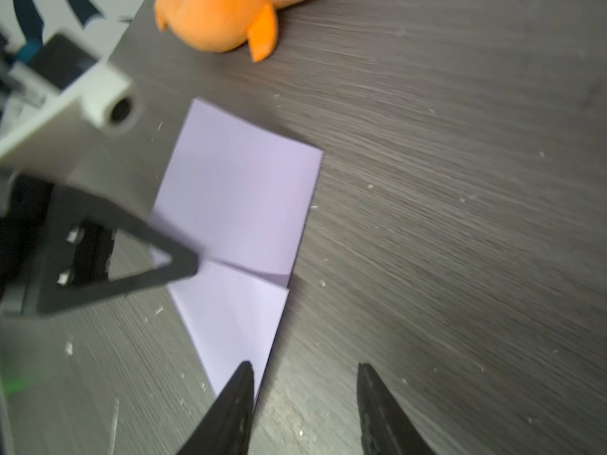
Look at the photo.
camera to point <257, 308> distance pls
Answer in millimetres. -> 187
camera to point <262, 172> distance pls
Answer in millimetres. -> 221
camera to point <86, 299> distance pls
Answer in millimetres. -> 143
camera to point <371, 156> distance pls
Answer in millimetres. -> 184
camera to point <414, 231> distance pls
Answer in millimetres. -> 157
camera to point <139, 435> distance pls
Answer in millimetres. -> 199
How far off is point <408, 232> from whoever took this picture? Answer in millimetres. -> 159
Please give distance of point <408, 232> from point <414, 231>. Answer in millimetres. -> 4
